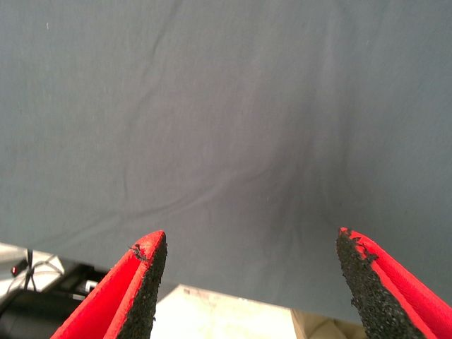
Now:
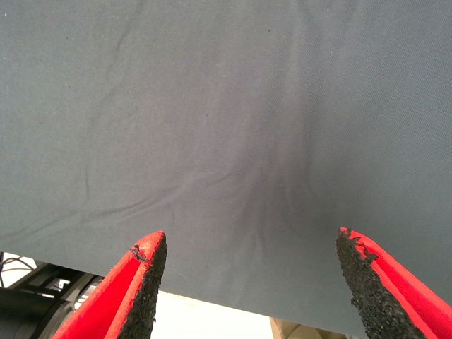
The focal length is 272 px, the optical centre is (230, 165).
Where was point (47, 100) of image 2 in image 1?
[86, 105]
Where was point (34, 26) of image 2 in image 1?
[74, 34]
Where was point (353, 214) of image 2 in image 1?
[392, 206]
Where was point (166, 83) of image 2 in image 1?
[201, 83]
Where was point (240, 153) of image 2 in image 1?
[276, 149]
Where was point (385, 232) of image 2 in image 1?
[426, 224]
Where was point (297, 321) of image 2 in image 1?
[336, 316]
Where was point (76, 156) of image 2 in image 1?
[115, 159]
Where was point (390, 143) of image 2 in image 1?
[429, 132]
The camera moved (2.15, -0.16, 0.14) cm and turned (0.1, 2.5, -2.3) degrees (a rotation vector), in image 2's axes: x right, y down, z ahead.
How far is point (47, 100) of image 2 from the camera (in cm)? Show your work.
Same point in image 1: (86, 105)
Lens distortion: small
Without the rotation = (86, 105) rotated by (-0.1, -2.5, 2.3) degrees = (73, 98)
Disparity in x = 73 − 47 = 26 px
Pixels from centre = 73 − 230 = -157 px
Depth = (focal length × move right − pixels from centre × move ahead) ÷ disparity = (272 × 2.15 − (-157) × 0.14) ÷ 26 = (584.8 − (-21.98)) ÷ 26 = 606.78 ÷ 26 = 23.3 cm
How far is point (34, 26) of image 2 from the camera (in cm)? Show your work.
Same point in image 1: (74, 34)
Lens distortion: small
Without the rotation = (74, 34) rotated by (-0.1, -2.5, 2.3) degrees = (64, 25)
Disparity in x = 64 − 34 = 30 px
Pixels from centre = 64 − 230 = -166 px
Depth = (focal length × move right − pixels from centre × move ahead) ÷ disparity = (272 × 2.15 − (-166) × 0.14) ÷ 30 = (584.8 − (-23.24)) ÷ 30 = 608.04 ÷ 30 = 20.3 cm
